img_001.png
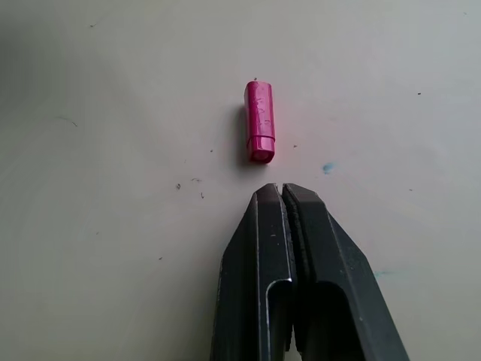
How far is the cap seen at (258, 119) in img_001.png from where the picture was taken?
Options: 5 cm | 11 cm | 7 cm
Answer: 11 cm
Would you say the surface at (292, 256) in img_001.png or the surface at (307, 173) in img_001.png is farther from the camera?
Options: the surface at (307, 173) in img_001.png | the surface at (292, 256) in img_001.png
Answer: the surface at (307, 173) in img_001.png
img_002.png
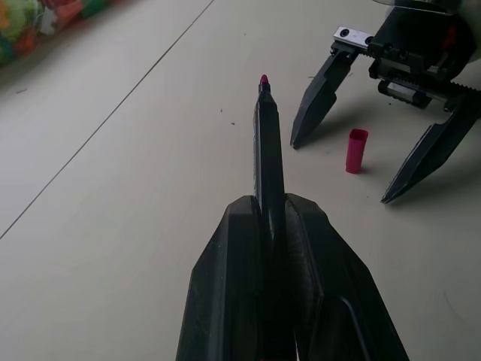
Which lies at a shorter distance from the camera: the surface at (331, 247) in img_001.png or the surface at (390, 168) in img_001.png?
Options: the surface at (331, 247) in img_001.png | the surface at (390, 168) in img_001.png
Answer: the surface at (331, 247) in img_001.png
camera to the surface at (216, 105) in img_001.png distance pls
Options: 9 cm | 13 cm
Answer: 13 cm
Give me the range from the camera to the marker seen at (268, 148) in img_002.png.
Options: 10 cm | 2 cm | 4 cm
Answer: 10 cm
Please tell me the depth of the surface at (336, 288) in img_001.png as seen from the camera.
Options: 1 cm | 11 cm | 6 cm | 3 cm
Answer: 6 cm
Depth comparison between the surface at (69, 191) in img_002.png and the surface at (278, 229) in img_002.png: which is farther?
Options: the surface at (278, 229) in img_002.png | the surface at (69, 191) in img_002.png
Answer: the surface at (69, 191) in img_002.png
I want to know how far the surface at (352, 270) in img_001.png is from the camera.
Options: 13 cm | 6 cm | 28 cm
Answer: 6 cm
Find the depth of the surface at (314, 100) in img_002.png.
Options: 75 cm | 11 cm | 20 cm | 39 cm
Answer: 20 cm
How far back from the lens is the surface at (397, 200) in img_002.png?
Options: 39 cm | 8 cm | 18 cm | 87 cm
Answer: 18 cm
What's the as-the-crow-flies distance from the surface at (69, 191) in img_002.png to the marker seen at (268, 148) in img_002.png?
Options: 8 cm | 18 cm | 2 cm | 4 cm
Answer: 18 cm
